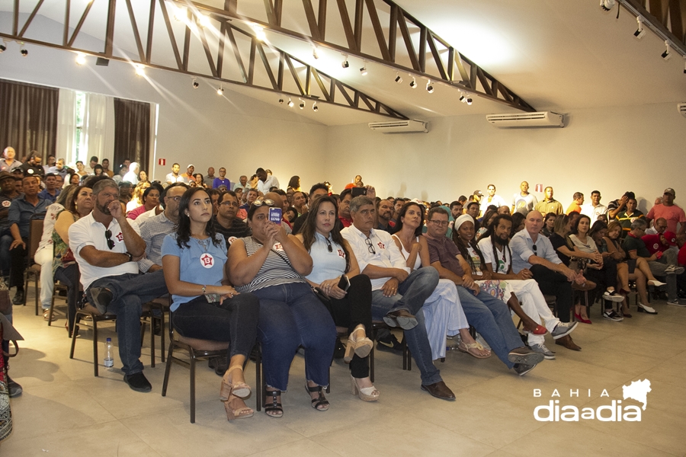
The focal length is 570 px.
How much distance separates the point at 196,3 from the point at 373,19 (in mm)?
2431

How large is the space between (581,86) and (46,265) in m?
8.96

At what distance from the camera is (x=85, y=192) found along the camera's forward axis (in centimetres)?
411

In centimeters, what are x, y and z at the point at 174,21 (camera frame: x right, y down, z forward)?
(-339, -415, 1141)

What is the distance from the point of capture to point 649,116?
1038 centimetres

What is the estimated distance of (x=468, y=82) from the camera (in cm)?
964

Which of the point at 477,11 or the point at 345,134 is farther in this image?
the point at 345,134

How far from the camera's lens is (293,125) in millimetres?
16047

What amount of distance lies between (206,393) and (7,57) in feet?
36.7

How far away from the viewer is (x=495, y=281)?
4.28 m

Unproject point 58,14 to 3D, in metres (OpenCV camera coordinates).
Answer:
(-5.88, -4.43, 11.75)

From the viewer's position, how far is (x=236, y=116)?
14914 millimetres

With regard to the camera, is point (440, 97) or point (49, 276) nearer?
point (49, 276)

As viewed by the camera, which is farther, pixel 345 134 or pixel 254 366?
pixel 345 134

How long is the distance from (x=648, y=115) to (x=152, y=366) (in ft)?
32.9

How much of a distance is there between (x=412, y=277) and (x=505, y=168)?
374 inches

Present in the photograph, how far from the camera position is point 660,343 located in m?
4.88

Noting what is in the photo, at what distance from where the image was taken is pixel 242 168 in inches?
595

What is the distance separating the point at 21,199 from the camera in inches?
215

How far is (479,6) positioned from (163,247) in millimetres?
6316

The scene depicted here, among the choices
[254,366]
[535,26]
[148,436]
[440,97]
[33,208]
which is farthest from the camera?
[440,97]

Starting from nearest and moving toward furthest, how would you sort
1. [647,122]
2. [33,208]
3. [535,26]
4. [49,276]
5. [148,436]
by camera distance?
[148,436] → [49,276] → [33,208] → [535,26] → [647,122]

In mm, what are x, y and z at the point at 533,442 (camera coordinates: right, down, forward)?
(915, 1028, 2729)
